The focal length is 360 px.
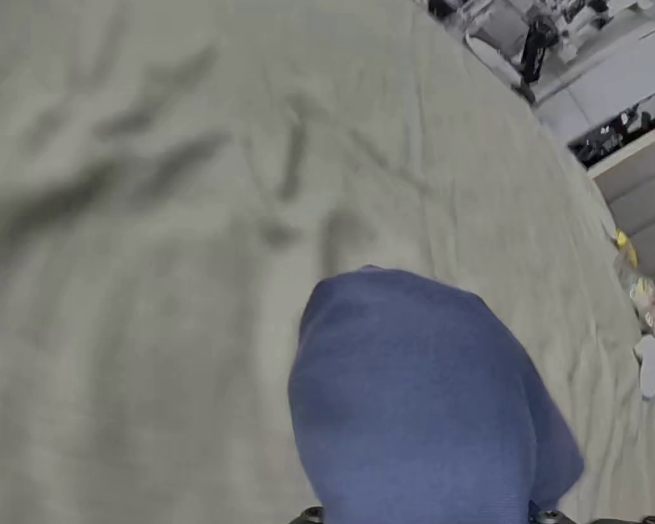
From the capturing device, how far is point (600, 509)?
220 mm

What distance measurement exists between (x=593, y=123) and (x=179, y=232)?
3.062 meters

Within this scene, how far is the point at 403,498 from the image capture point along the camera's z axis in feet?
0.229

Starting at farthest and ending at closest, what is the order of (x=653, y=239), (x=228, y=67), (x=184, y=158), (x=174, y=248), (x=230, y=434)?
(x=653, y=239)
(x=228, y=67)
(x=184, y=158)
(x=174, y=248)
(x=230, y=434)

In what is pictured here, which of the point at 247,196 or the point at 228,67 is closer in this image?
the point at 247,196

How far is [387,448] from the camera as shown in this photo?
0.259 feet

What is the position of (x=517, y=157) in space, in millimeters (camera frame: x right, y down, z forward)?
(298, -187, 531)

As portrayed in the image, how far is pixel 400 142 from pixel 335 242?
0.152 m

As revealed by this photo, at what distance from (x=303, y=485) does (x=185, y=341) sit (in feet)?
0.253

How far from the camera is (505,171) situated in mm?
457

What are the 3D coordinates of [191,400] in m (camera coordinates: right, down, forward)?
(-0.056, 0.050, 0.132)

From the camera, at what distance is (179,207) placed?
0.559 ft

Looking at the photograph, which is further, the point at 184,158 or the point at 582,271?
the point at 582,271

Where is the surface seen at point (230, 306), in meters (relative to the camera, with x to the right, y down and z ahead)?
(-0.044, 0.018, 0.160)

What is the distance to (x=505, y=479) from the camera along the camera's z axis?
0.227 ft

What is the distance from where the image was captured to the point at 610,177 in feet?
3.181

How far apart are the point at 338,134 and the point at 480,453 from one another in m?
0.244

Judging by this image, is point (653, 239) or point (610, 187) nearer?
point (653, 239)

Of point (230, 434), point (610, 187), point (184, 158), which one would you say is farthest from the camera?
point (610, 187)

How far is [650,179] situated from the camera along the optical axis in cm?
82.1

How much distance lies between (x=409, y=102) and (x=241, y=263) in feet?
0.971

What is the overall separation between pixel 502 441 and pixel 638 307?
2.799ft

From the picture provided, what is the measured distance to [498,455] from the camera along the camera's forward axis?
73mm
